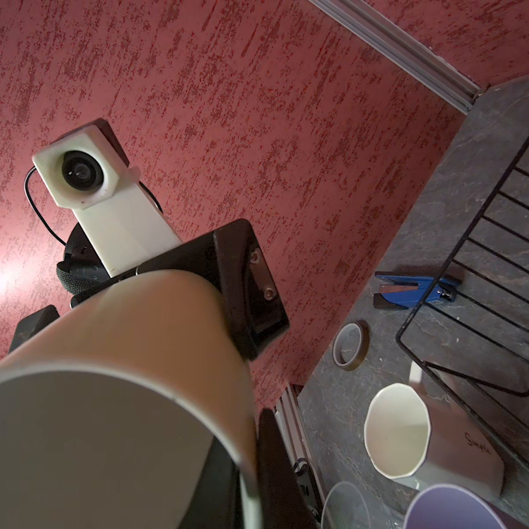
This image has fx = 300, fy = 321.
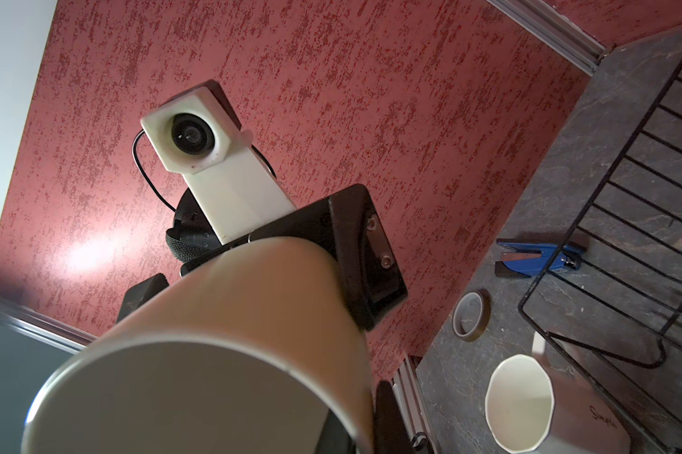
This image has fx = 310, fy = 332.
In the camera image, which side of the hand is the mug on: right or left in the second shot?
Right.

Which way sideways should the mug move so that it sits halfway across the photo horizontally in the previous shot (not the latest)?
Left.

